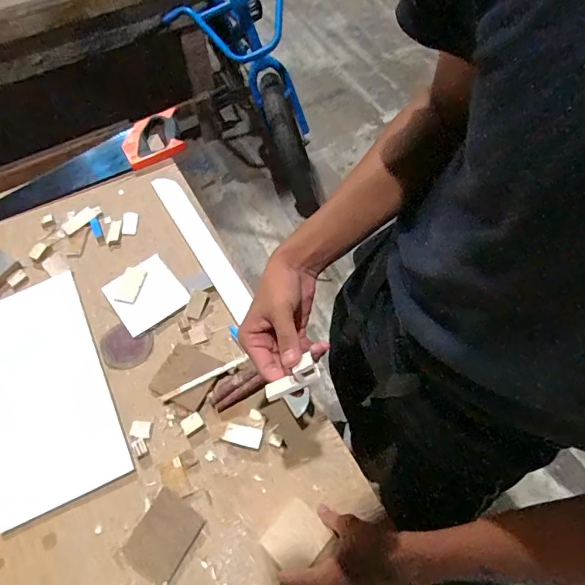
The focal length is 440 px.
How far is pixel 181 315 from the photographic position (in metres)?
0.717

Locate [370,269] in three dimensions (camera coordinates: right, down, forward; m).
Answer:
(0.098, -0.031, 0.561)

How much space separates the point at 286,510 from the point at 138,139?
28.50 inches

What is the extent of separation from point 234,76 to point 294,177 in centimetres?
48.0

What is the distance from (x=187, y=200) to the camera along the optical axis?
0.811 m

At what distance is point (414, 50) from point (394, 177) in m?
1.928

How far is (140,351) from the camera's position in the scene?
694mm

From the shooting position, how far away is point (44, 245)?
0.777 meters

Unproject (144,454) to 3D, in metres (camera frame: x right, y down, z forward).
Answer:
(-0.213, 0.232, 0.626)

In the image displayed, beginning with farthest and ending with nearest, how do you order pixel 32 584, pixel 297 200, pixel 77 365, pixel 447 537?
pixel 297 200 > pixel 77 365 > pixel 32 584 > pixel 447 537

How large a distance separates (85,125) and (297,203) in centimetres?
94.9

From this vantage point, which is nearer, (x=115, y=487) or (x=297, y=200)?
(x=115, y=487)

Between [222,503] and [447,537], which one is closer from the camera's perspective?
[447,537]

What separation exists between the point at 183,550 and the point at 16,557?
222mm

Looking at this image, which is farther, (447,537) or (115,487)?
(115,487)

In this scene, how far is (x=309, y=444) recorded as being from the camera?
644 millimetres

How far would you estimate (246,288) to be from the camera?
0.769 m

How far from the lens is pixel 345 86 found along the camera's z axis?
2011mm

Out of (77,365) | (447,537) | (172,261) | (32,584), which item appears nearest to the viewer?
(447,537)

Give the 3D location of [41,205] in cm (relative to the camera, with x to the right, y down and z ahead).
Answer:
(-48.4, -16.8, 82.0)

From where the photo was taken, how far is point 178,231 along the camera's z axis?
0.793 m

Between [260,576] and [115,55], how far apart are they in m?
1.518

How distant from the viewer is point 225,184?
71.81 inches
